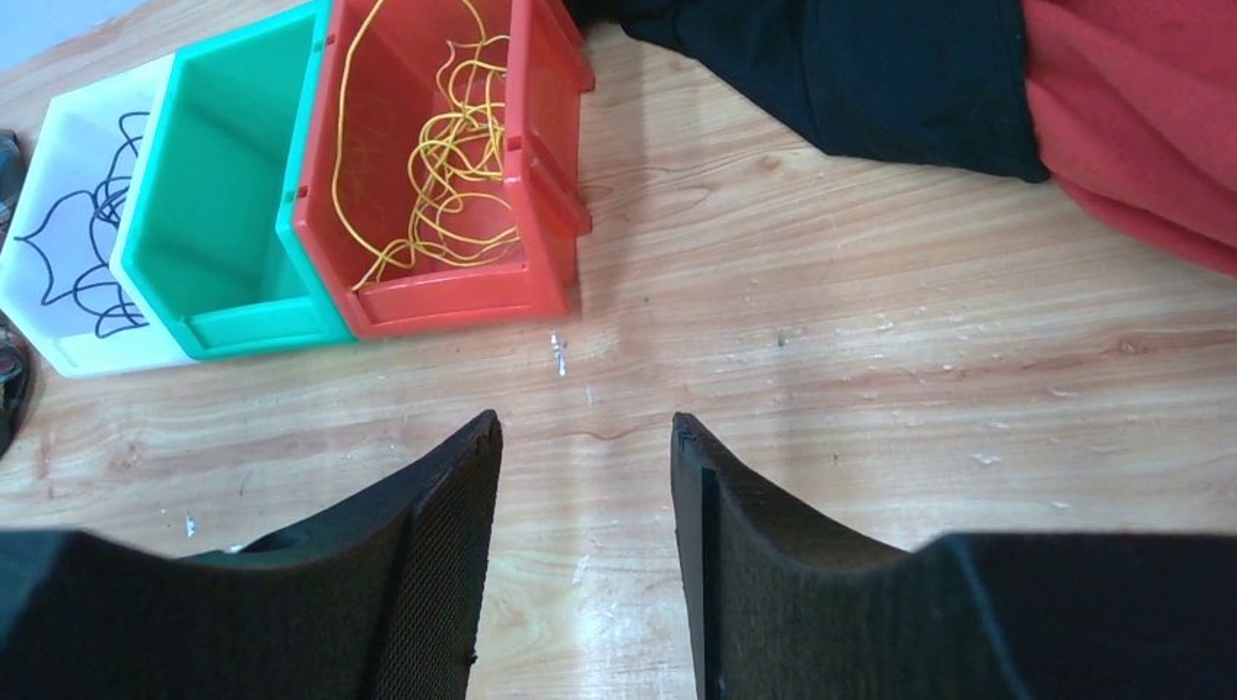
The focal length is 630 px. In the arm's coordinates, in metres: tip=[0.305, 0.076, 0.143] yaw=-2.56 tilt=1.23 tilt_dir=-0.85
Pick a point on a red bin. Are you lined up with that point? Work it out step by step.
Red bin: at (435, 295)
Spot straight below the gripper: (711, 489)
Error right in the picture: about -0.118 m
Error up in the picture: about 0.090 m
Picture right, in the arm's axes = (cos(yaw), sin(yaw)) = (cos(-2.56), sin(-2.56)) = (-0.836, -0.549)
Picture up, in the arm's axes = (-sin(yaw), cos(yaw)) = (0.549, -0.836)
Move = error right * picture right + error up * picture up = -0.118 * (-0.836, -0.549) + 0.090 * (0.549, -0.836) = (0.148, -0.010) m
Target = tip + move = (0.305, 0.076) + (0.148, -0.010) = (0.453, 0.066) m
Length of the move = sqrt(0.148^2 + (-0.010)^2) = 0.148 m
Lined up (within 0.02 m)? 0.148 >= 0.02, so no
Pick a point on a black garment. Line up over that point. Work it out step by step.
Black garment: at (890, 76)
Spot straight below the gripper: (711, 489)
Error right in the picture: about 0.088 m
Error up in the picture: about 0.145 m
Picture right, in the arm's axes = (cos(yaw), sin(yaw)) = (cos(-2.56), sin(-2.56)) = (-0.836, -0.549)
Picture up, in the arm's axes = (-sin(yaw), cos(yaw)) = (0.549, -0.836)
Move = error right * picture right + error up * picture up = 0.088 * (-0.836, -0.549) + 0.145 * (0.549, -0.836) = (0.006, -0.170) m
Target = tip + move = (0.305, 0.076) + (0.006, -0.170) = (0.311, -0.094) m
Length of the move = sqrt(0.006^2 + (-0.170)^2) = 0.170 m
Lined up before moving (within 0.02 m)? 0.170 >= 0.02, so no
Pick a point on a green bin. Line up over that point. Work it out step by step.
Green bin: at (216, 263)
Spot straight below the gripper: (711, 489)
Error right in the picture: about -0.284 m
Error up in the picture: about 0.139 m
Picture right, in the arm's axes = (cos(yaw), sin(yaw)) = (cos(-2.56), sin(-2.56)) = (-0.836, -0.549)
Picture up, in the arm's axes = (-sin(yaw), cos(yaw)) = (0.549, -0.836)
Move = error right * picture right + error up * picture up = -0.284 * (-0.836, -0.549) + 0.139 * (0.549, -0.836) = (0.314, 0.040) m
Target = tip + move = (0.305, 0.076) + (0.314, 0.040) = (0.619, 0.116) m
Length of the move = sqrt(0.314^2 + 0.040^2) = 0.317 m
Lined up before moving (within 0.02 m)? 0.317 >= 0.02, so no
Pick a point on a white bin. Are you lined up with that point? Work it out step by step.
White bin: at (88, 324)
Spot straight below the gripper: (711, 489)
Error right in the picture: about -0.395 m
Error up in the picture: about 0.115 m
Picture right, in the arm's axes = (cos(yaw), sin(yaw)) = (cos(-2.56), sin(-2.56)) = (-0.836, -0.549)
Picture up, in the arm's axes = (-sin(yaw), cos(yaw)) = (0.549, -0.836)
Move = error right * picture right + error up * picture up = -0.395 * (-0.836, -0.549) + 0.115 * (0.549, -0.836) = (0.393, 0.121) m
Target = tip + move = (0.305, 0.076) + (0.393, 0.121) = (0.698, 0.197) m
Length of the move = sqrt(0.393^2 + 0.121^2) = 0.411 m
Lined up (within 0.02 m)? 0.411 >= 0.02, so no
